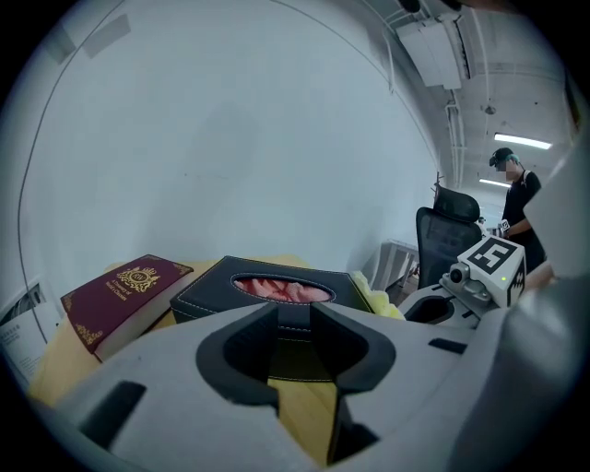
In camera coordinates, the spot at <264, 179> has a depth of 45.9 centimetres.
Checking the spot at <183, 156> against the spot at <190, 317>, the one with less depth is the spot at <190, 317>.
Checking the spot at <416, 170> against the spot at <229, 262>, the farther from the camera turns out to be the spot at <416, 170>.
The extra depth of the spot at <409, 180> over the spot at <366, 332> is 105.8 centimetres.
